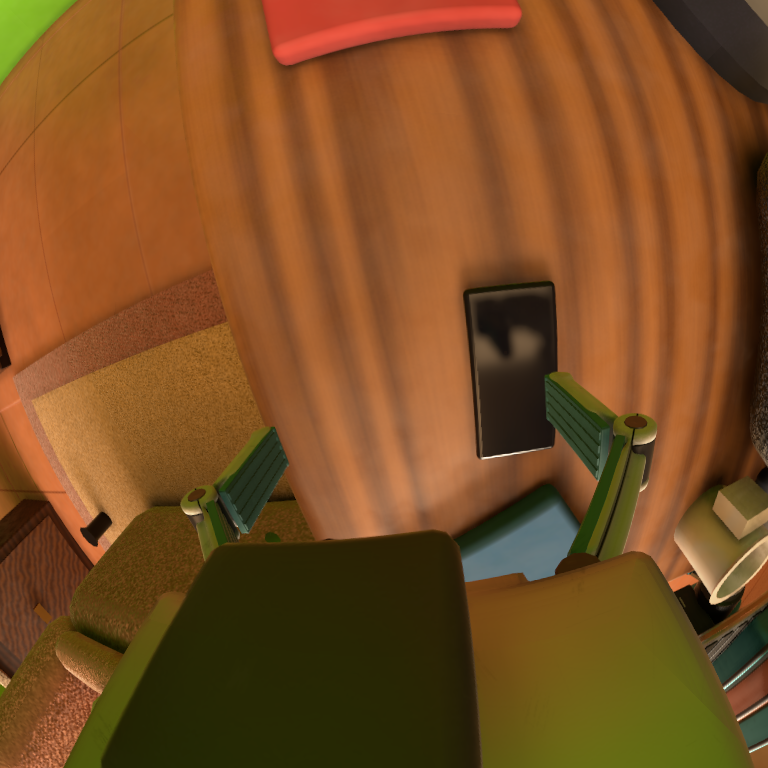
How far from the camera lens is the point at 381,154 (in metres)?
0.176

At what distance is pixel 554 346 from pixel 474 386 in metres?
0.059

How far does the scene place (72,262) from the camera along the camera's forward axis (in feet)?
2.207

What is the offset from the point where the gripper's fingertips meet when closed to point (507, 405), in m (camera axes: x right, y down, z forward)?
(0.069, -0.006, 0.048)

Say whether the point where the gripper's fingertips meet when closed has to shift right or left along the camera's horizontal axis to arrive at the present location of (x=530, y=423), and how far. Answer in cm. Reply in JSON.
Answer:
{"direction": "right", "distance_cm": 8.8}

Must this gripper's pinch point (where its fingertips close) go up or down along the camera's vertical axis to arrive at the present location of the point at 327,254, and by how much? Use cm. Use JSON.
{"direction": "up", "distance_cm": 9.9}

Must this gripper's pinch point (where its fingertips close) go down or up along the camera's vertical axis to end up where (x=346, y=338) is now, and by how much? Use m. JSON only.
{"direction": "up", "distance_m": 0.049}

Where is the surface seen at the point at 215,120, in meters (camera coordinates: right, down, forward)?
(-0.114, -0.178, 0.168)

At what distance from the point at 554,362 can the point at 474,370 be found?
0.178 ft

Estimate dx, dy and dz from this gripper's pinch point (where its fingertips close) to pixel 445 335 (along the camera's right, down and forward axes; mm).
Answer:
(26, -51, 43)

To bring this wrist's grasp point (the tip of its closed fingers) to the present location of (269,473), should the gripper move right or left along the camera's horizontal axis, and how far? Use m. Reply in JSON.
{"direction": "left", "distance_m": 0.069}

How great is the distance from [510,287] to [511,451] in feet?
0.371

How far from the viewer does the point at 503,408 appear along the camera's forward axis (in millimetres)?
220

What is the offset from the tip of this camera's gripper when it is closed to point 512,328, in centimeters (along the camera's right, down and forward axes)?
(6.6, -5.4, 3.0)

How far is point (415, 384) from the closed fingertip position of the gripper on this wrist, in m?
0.060

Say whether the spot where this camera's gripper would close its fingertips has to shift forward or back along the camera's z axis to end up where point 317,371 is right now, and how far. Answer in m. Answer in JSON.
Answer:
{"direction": "forward", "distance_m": 0.057}

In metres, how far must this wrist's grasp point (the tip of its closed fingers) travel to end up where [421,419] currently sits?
0.066

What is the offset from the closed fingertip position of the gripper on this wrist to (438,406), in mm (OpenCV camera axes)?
(24, -5, 60)

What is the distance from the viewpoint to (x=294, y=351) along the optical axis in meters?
0.224

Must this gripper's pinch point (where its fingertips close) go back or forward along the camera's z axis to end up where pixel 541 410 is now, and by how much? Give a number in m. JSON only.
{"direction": "forward", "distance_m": 0.048}
